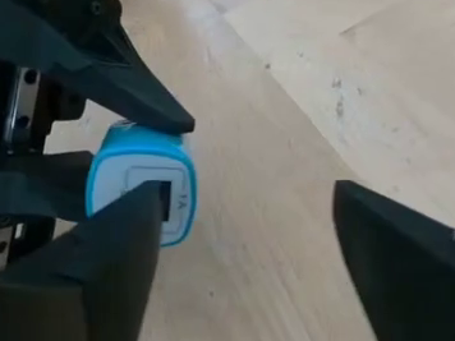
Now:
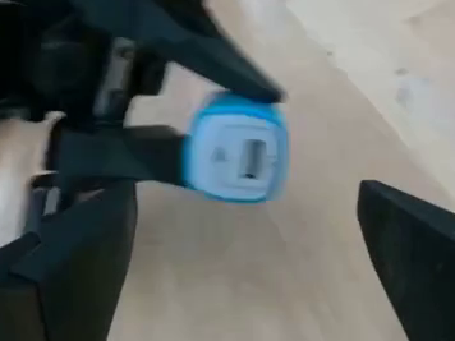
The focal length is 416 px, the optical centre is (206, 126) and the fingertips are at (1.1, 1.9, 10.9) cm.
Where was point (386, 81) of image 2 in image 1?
[322, 93]
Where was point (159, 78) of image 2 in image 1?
[79, 101]
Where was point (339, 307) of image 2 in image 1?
[279, 331]
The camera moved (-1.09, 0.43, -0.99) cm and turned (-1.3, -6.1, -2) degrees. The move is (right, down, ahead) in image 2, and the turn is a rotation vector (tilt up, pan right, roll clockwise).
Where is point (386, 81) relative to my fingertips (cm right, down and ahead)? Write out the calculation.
In image 1: (322, 93)
Lens distortion: small, but the parallax is too slight for a reliable depth
Depth ≈ 22.0 cm
Right of the camera = (x - centre x) · depth / focal length = (386 - 206) · 22.0 / 416 = 9.5 cm
Down from the camera = (y - centre y) · depth / focal length = (81 - 126) · 22.0 / 416 = -2.4 cm
Offset = (right, down, depth) - fingertips = (9.5, -2.4, 22.0) - (1.1, 1.9, 10.9) = (8.4, -4.3, 11.1) cm
Would the fingertips close on that exact spot? no
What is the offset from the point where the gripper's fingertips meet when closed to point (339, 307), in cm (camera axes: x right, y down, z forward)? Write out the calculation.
In image 1: (279, 331)
Lens distortion: small
With the camera's turn undone = (279, 331) rotated by (1.3, 6.1, 2) degrees = (317, 327)
Parallax in x = 317 - 339 = -22 px
Pixels from centre = 317 - 206 = 111 px
Depth = (focal length · move right - pixels from centre · move ahead) / parallax = (416 · (-1.09) - 111 · (-0.99)) / (-22) = (-453.44 - (-109.89)) / (-22) = -343.55 / (-22) = 15.6 cm
Right of the camera = (x - centre x) · depth / focal length = (339 - 206) · 15.6 / 416 = 5.0 cm
Down from the camera = (y - centre y) · depth / focal length = (307 - 126) · 15.6 / 416 = 6.8 cm
Offset = (right, down, depth) - fingertips = (5.0, 6.8, 15.6) - (1.1, 1.9, 10.9) = (3.9, 4.9, 4.7) cm
Would the fingertips close on that exact spot? no
